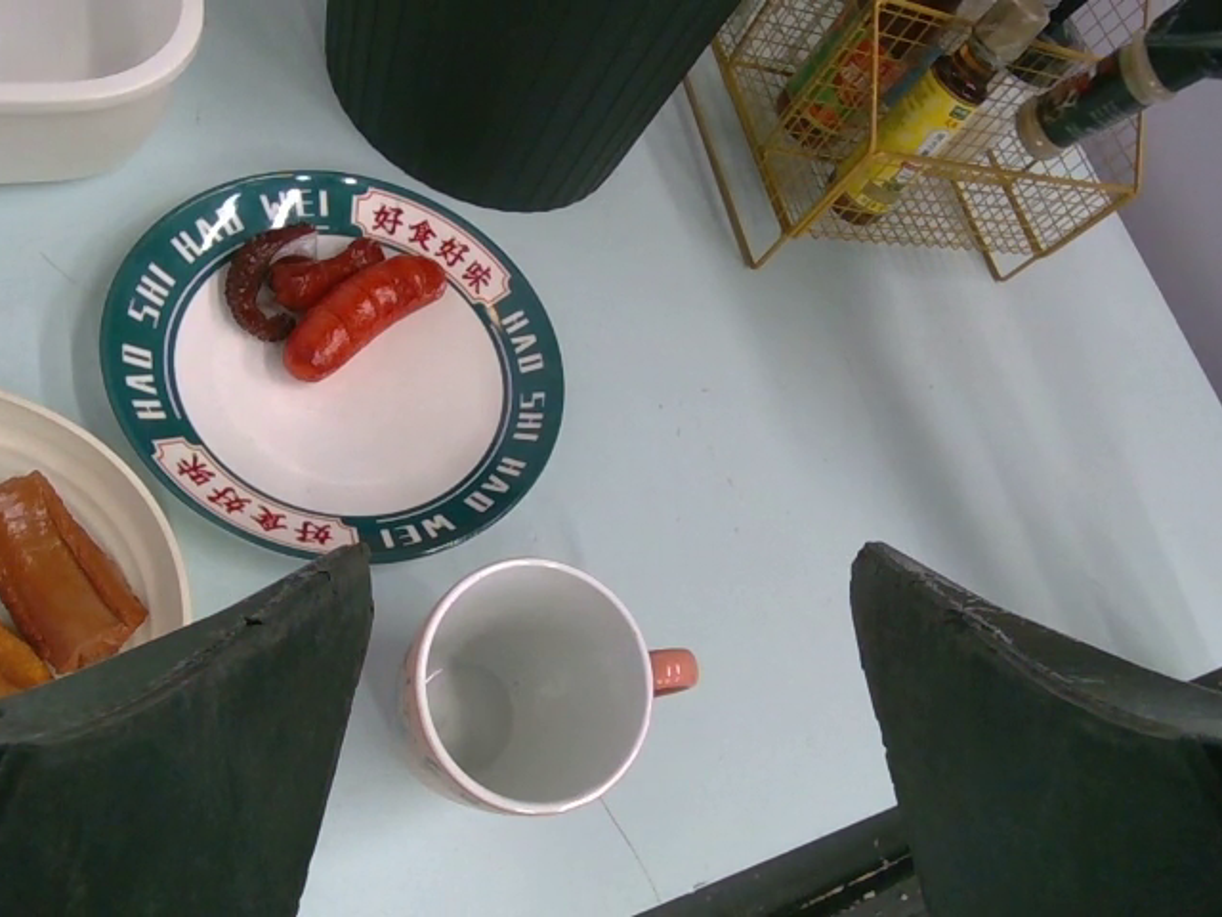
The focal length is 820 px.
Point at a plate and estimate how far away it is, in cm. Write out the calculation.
Location: (384, 457)
Endpoints: (99, 348), (562, 381)
Size in the image = √((562 - 99)² + (381 - 348)²) = 464 px
Physical size ≈ 20.0 cm
Distance = focal length × physical size / size in the image = 820 × 20.0 / 464 = 35.3 cm
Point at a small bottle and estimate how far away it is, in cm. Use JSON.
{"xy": [919, 125], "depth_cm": 47.8}
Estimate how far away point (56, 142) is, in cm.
32.9
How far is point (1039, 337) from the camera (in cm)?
65.2
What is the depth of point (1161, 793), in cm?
6.4
